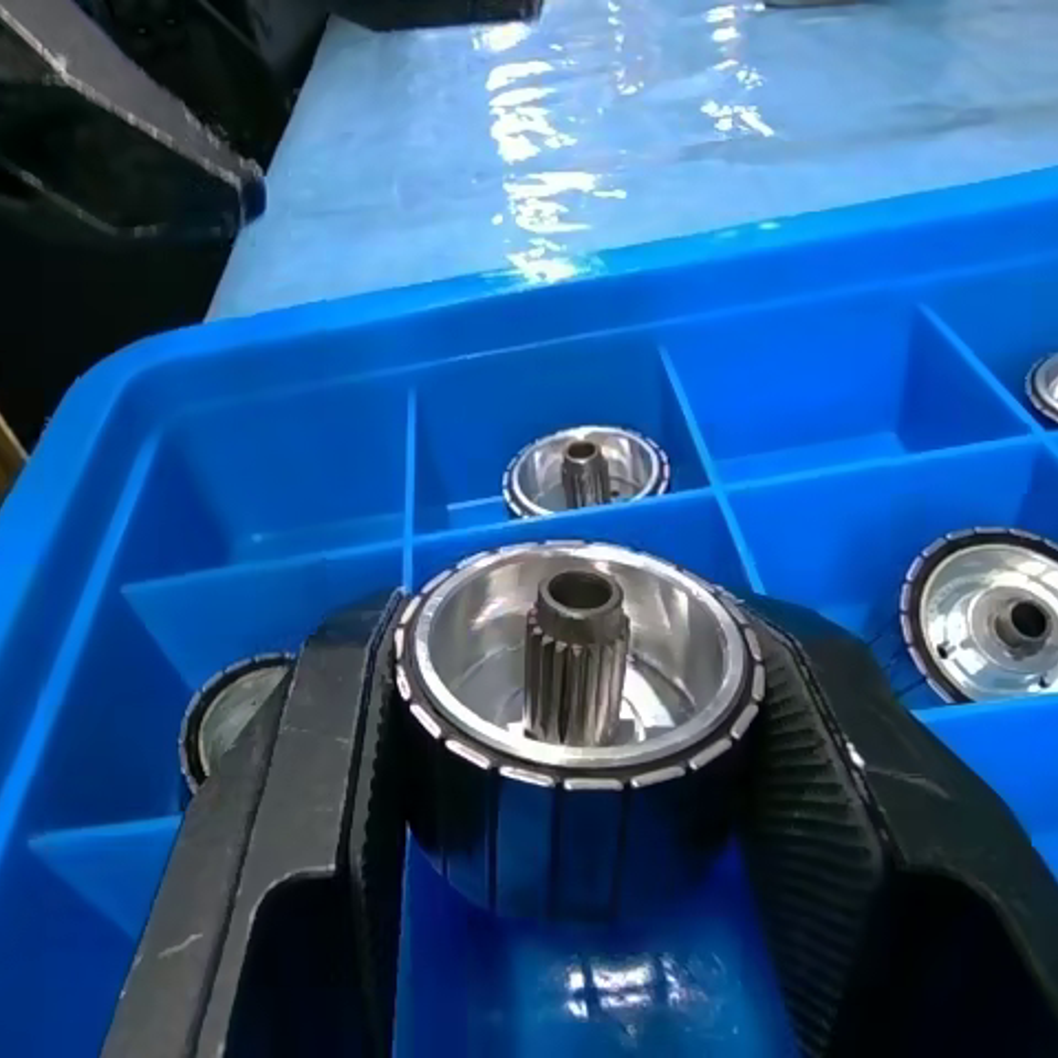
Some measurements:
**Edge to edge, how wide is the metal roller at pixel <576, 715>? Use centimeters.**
Roughly 2.9cm.

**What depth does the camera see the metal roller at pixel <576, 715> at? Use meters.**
Maybe 0.076m.

